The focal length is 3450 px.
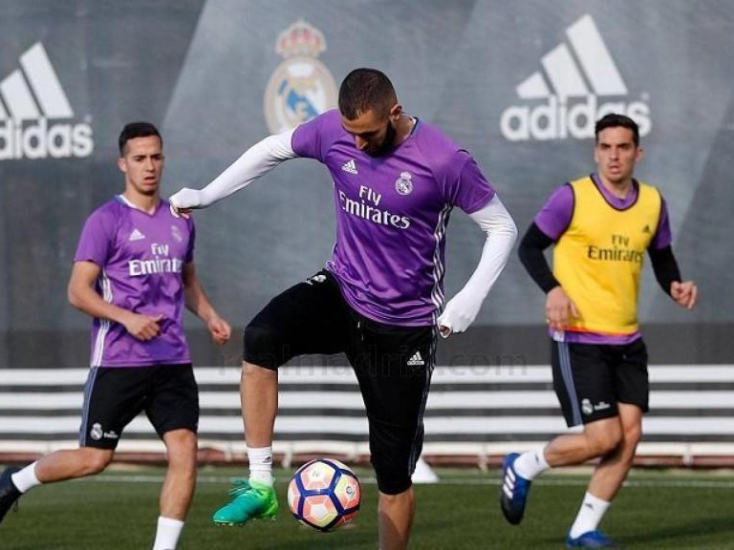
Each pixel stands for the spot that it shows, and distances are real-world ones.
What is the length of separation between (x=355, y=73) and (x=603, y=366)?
598cm

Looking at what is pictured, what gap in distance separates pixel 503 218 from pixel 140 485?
13372mm

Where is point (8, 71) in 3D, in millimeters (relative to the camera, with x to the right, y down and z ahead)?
(-3336, -1897, 32026)

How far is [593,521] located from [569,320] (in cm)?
122

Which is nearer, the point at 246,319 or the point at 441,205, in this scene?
the point at 441,205

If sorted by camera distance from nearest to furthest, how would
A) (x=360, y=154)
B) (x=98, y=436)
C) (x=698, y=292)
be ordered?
(x=360, y=154), (x=98, y=436), (x=698, y=292)

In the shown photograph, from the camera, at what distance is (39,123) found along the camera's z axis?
104 feet

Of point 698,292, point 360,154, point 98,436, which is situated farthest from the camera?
point 698,292

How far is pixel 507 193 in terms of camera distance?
2908 cm

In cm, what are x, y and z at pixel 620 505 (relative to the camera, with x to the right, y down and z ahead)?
(181, 164, 2452)

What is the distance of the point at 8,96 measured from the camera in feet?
105

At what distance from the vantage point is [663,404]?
28645mm

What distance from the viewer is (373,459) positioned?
16.7m

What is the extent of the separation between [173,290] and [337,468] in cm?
376

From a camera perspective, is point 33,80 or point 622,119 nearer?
point 622,119

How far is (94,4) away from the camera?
3145 cm

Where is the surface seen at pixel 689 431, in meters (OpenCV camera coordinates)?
(2.69, 1.30, 28.74)

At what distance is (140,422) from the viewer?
31293mm

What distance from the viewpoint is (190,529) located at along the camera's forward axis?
22.6m

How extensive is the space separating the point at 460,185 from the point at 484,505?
9.45m

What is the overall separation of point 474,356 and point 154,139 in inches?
406

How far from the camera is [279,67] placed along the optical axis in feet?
99.3

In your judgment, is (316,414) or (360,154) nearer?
(360,154)
